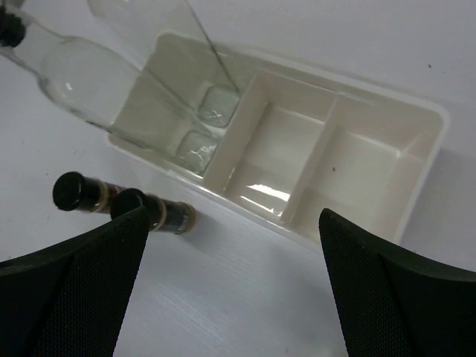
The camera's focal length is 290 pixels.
sideways offset the small dark black-capped jar at column 169, row 216 vs gripper
Give it in inches. Answer: Left by 2.9 inches.
Looking at the image, how far left or right of the fingertips is the white tray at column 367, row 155 in inches? Answer: Right by 5.4 inches.
remaining gripper advance to the white tray in inches? Answer: 5.4 inches.
Determine if the end effector, advanced 2 inches along its pointing direction, would still be short of the small dark black-capped jar at column 169, row 216. Return a boolean. Answer: True
